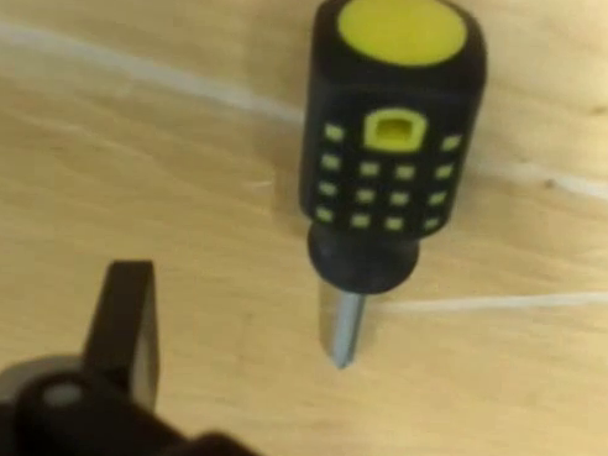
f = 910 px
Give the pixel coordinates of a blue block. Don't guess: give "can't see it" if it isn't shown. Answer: can't see it
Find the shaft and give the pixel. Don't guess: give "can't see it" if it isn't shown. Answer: (346,326)
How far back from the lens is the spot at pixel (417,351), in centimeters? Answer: 24.7 cm
